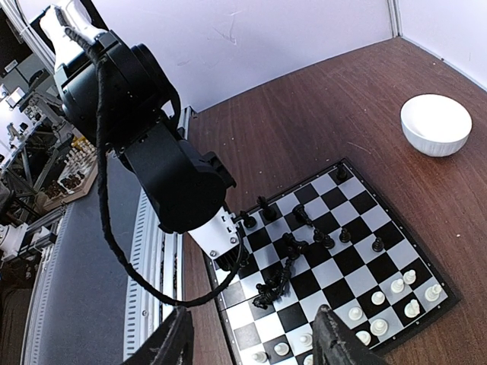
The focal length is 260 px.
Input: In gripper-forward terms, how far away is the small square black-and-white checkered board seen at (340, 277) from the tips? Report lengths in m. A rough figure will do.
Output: 0.16 metres
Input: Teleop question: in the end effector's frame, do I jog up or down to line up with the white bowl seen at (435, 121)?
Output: up
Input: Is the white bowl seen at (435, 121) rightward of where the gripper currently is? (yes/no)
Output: yes
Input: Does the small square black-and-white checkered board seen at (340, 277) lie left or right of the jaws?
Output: right
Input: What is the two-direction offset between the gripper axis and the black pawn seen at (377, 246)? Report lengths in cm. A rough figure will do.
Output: right: 16 centimetres and down: 10 centimetres
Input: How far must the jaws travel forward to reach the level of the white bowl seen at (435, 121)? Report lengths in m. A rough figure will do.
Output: 0.31 metres
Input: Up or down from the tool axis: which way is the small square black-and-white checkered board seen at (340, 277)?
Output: down
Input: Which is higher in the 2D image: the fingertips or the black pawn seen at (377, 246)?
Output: the black pawn seen at (377, 246)
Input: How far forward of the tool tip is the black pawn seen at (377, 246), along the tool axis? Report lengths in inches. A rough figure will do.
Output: 7 inches
